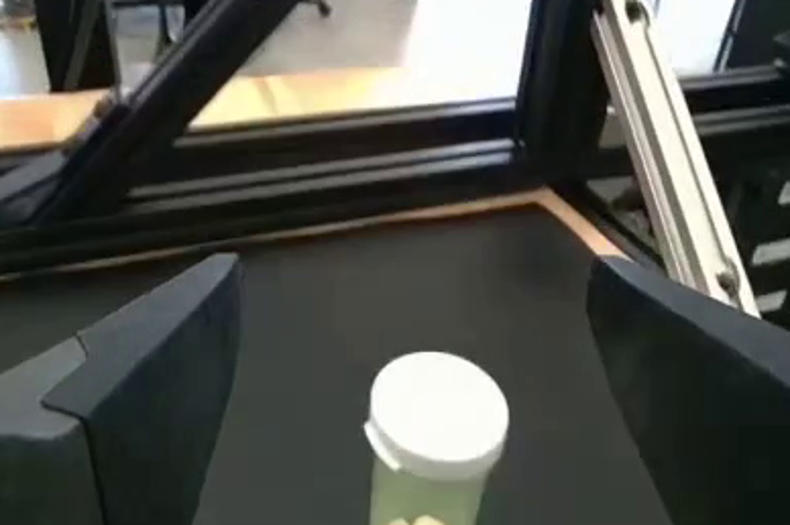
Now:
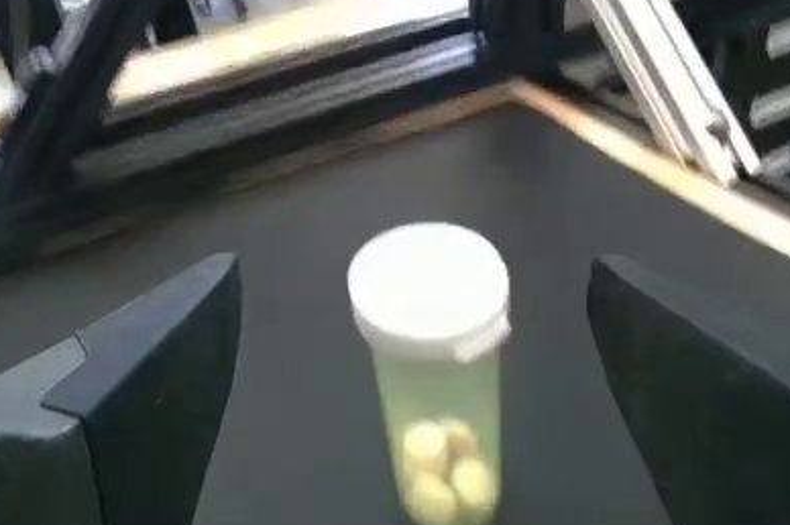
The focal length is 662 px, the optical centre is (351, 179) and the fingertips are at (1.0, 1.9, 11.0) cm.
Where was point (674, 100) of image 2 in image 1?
[690, 237]
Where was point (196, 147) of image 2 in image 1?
[240, 195]
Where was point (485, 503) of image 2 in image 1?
out of view
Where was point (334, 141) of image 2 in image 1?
[366, 211]
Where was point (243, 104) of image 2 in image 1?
[288, 154]
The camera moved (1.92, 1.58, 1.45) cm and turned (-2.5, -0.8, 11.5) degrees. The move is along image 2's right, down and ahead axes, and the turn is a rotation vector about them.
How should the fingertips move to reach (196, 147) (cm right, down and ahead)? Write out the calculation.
In image 1: (240, 195)
Lens distortion: small
With the camera's turn undone = (240, 195) rotated by (2.5, 0.8, -11.5) degrees = (252, 187)
Parallax in x = 252 - 196 = 56 px
Pixels from centre = 252 - 351 = -99 px
Depth = (focal length * move right - pixels from centre * move ahead) / parallax = (662 * 1.92 - (-99) * 1.45) / 56 = (1271.04 - (-143.55)) / 56 = 1414.59 / 56 = 25.3 cm
Right of the camera = (x - centre x) * depth / focal length = (196 - 351) * 25.3 / 662 = -5.9 cm
Down from the camera = (y - centre y) * depth / focal length = (147 - 179) * 25.3 / 662 = -1.2 cm
Offset = (right, down, depth) - fingertips = (-5.9, -1.2, 25.3) - (1.0, 1.9, 11.0) = (-6.9, -3.1, 14.3) cm
Between the fingers? no
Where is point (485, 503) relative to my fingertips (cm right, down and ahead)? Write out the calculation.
In image 1: out of view, so can't triangulate
Depth by eye ≈ 12.9 cm
Right of the camera = (x - centre x) * depth / focal length = (485 - 351) * 12.9 / 662 = 2.6 cm
Down from the camera = (y - centre y) * depth / focal length = (503 - 179) * 12.9 / 662 = 6.3 cm
Offset = (right, down, depth) - fingertips = (2.6, 6.3, 12.9) - (1.0, 1.9, 11.0) = (1.6, 4.4, 1.9) cm
Between the fingers? no
